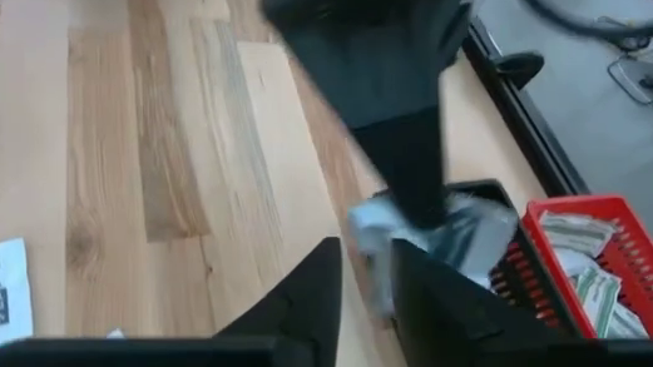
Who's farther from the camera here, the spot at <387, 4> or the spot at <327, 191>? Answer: The spot at <327, 191>.
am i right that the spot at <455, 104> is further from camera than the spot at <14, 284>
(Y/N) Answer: Y.
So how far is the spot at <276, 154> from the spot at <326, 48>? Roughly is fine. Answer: About 0.20 meters.
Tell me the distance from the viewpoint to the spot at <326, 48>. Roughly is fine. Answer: About 0.12 meters.
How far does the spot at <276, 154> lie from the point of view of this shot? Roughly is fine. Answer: About 0.32 meters.
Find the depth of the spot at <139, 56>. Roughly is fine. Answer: About 0.33 meters.
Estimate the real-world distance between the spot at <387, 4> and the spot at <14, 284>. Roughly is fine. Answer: About 0.24 meters.
